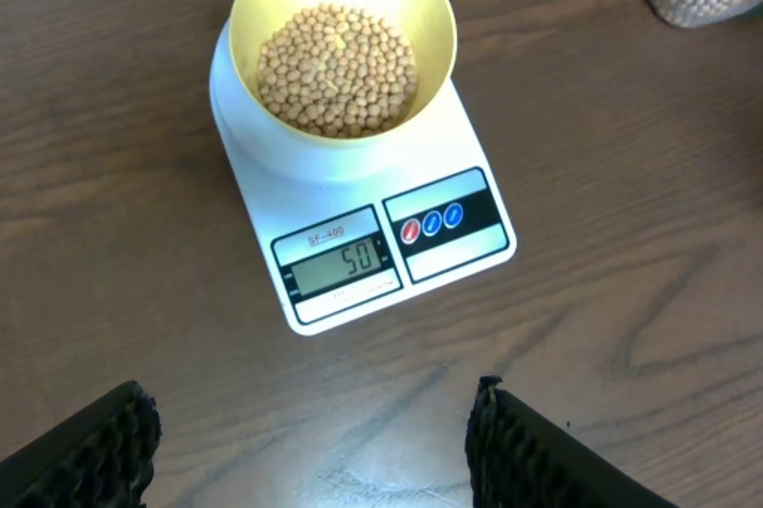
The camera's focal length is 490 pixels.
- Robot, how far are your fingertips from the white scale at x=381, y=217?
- 8.4 inches, roughly.
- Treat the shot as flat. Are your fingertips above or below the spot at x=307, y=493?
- The fingertips appear above the spot at x=307, y=493 in the shot.
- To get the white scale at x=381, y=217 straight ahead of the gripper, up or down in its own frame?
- Move the gripper down.
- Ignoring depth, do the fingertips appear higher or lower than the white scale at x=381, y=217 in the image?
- In the image, the fingertips appear lower than the white scale at x=381, y=217.
